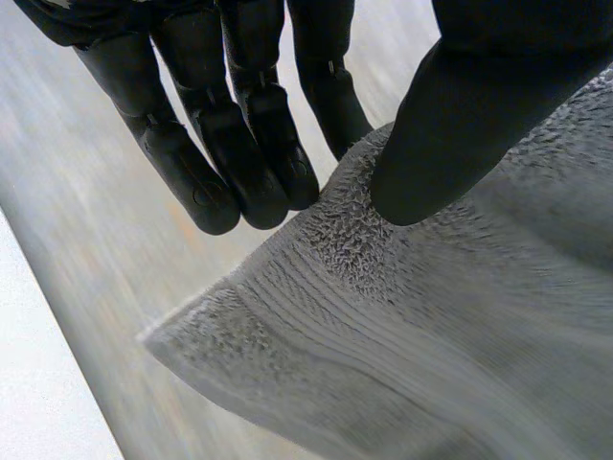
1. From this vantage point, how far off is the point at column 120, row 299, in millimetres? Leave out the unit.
499
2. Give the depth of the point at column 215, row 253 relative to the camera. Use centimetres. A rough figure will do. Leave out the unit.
48
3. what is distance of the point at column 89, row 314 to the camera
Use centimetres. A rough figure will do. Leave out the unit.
50
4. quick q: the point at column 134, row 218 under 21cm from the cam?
No.
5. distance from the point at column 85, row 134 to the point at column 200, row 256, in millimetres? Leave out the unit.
227
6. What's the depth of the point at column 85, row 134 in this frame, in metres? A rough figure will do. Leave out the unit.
0.50
